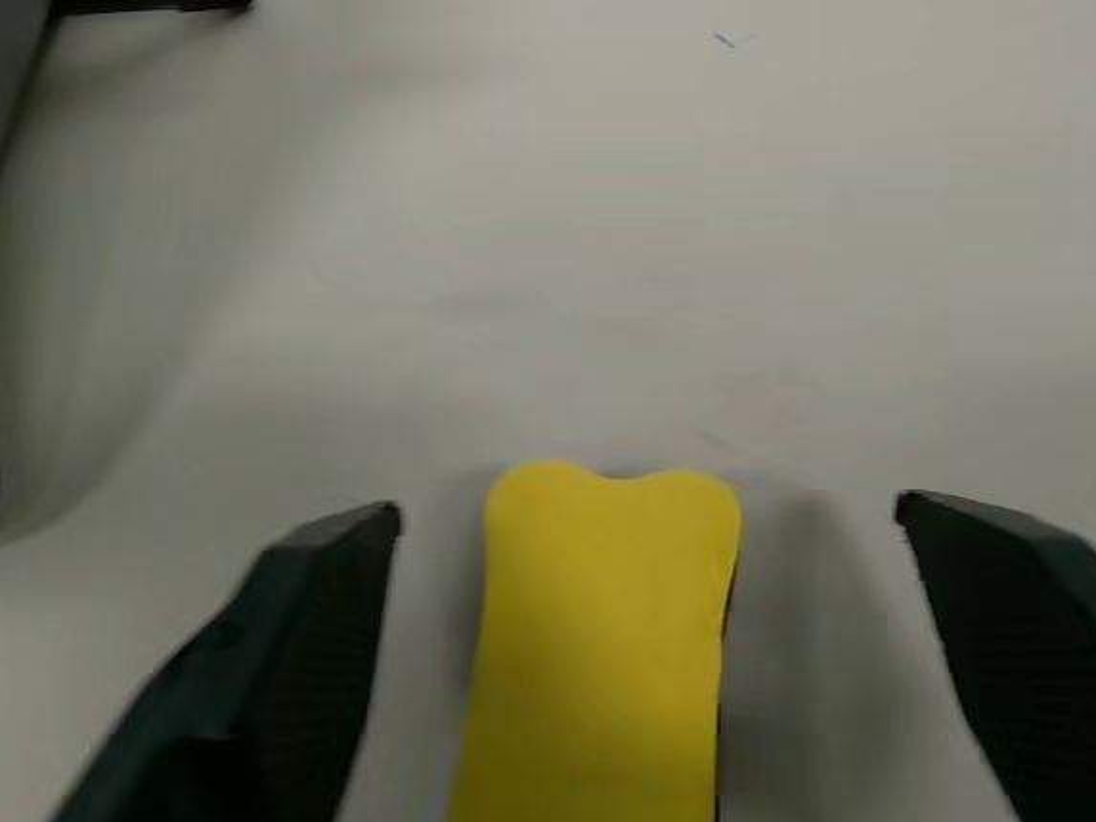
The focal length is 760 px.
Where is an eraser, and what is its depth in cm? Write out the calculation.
Position in the image: (601, 670)
Edge pixels: (471, 687), (720, 702)
Span in the image = sqrt((720 - 471)^2 + (702 - 687)^2) = 249 px
Actual span ≈ 3.0 cm
Depth = focal length * actual span / span in the image = 760 * 3.0 / 249 = 9.2 cm
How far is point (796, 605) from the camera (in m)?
0.109
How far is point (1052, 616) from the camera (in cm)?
7.1
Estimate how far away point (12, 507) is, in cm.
11.9
